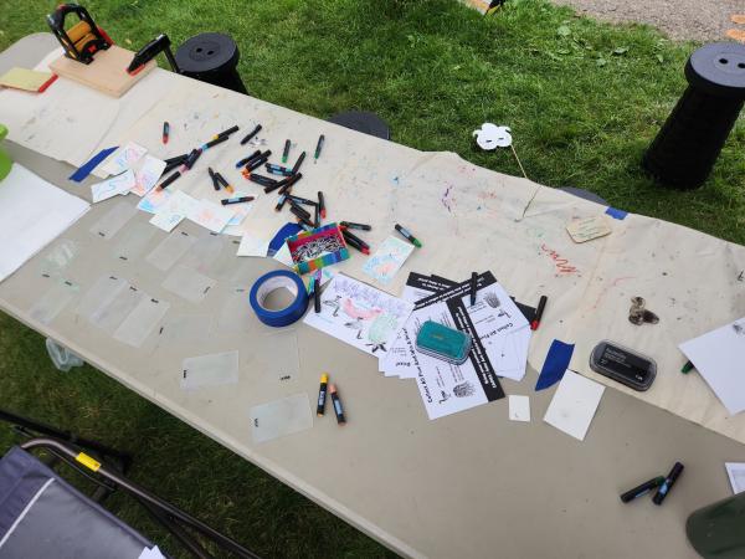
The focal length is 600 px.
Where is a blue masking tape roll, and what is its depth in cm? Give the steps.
Pixel: (273, 285)
Edge pixels: (248, 299), (307, 296)
Size in the image = √((307 − 248)² + (299 − 296)²) = 59 px
Physical size ≈ 11.6 cm
Distance from the camera = focal length × physical size ÷ size in the image = 600 × 11.6 ÷ 59 = 118.0 cm
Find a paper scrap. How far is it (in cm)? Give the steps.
Pixel: (360, 314)
Edge pixels: (320, 304), (402, 324)
Size in the image = √((402 − 320)² + (324 − 304)²) = 84 px
Physical size ≈ 16.7 cm
Distance from the camera = focal length × physical size ÷ size in the image = 600 × 16.7 ÷ 84 = 119.3 cm
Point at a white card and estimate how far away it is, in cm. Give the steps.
Pixel: (574, 404)
Edge pixels: (564, 431), (584, 377)
Size in the image = √((584 − 564)² + (431 − 377)²) = 58 px
Physical size ≈ 10.2 cm
Distance from the camera = focal length × physical size ÷ size in the image = 600 × 10.2 ÷ 58 = 105.5 cm
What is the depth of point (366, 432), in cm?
106.1
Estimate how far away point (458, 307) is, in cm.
117.4
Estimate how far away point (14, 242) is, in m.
1.364
